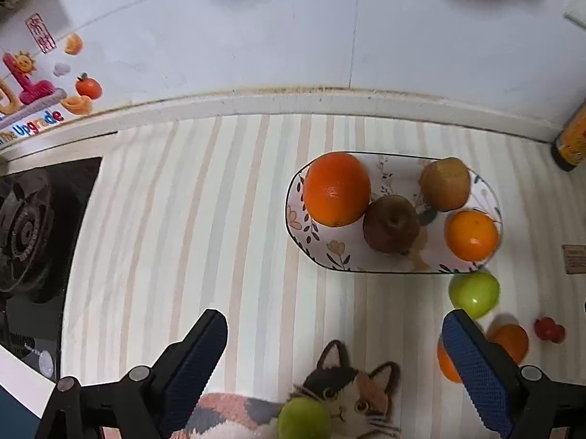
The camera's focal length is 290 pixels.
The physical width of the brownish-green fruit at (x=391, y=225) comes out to 60 mm.
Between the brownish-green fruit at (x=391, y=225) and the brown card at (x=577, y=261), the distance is 344 mm.
